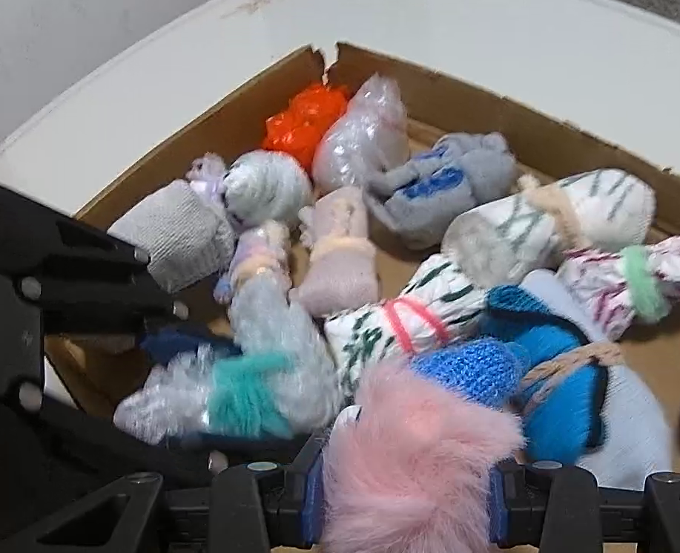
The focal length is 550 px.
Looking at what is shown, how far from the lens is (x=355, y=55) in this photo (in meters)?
0.309

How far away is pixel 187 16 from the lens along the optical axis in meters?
0.517

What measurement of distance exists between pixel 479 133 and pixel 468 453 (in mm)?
211

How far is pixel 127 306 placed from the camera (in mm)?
186

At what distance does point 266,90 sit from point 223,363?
17.6 cm

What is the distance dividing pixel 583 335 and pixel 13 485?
17.4 cm

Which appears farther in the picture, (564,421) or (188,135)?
(188,135)

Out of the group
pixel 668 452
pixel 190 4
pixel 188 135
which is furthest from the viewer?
pixel 190 4

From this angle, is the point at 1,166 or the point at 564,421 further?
the point at 1,166

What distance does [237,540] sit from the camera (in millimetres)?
70

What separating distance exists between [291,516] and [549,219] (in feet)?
0.545

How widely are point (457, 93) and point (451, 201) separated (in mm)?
76

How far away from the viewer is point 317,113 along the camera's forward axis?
0.293m

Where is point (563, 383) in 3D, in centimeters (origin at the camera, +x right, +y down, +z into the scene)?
(6.9, 3.3, 15.7)

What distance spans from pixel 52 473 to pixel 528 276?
0.575 ft

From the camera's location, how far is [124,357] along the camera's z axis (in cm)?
24.6

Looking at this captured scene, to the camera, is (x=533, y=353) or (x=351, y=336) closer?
(x=533, y=353)

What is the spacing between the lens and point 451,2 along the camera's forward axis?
42.9cm

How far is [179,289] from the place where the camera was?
0.876 ft

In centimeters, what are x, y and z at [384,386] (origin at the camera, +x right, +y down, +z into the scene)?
(1.0, 2.5, 12.2)

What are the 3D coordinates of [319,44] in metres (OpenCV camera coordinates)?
(-0.020, -0.185, 0.415)

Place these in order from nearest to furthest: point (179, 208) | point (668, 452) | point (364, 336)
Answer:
point (668, 452), point (364, 336), point (179, 208)

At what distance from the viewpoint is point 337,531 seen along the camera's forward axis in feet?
0.331
